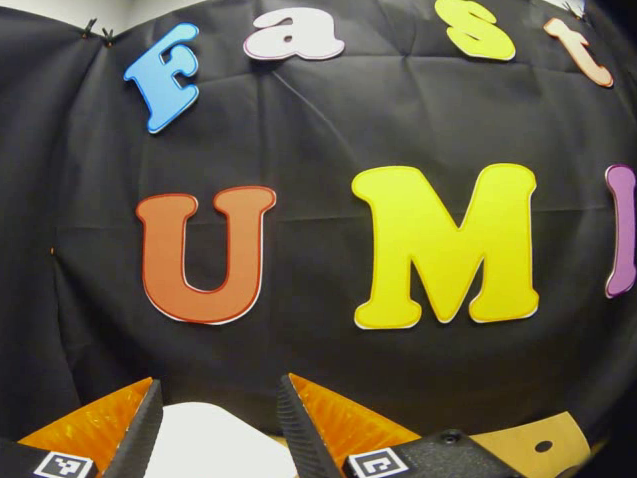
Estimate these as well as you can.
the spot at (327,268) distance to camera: 55 cm.
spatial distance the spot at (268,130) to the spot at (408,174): 28 cm.
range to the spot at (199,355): 58 cm.
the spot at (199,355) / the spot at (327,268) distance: 33 cm.
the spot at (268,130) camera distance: 60 cm.
